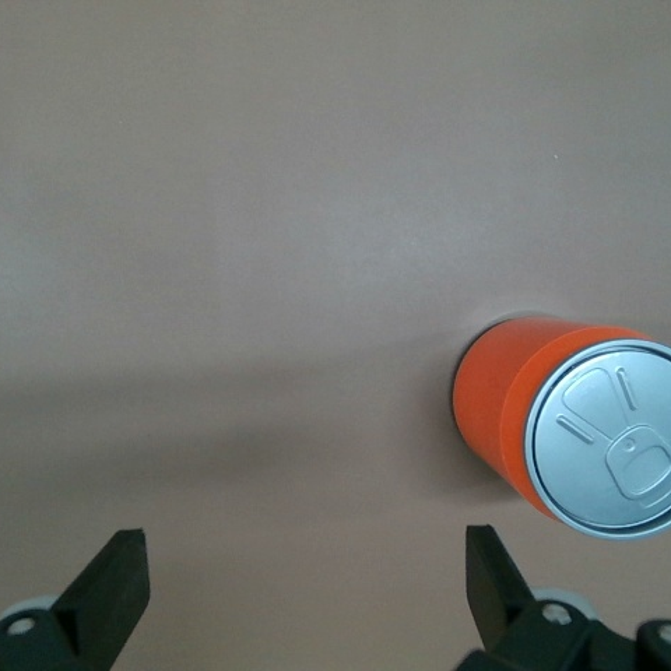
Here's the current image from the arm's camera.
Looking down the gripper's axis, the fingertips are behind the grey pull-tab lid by two hundred fifty-seven millimetres.
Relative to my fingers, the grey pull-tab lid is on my right.
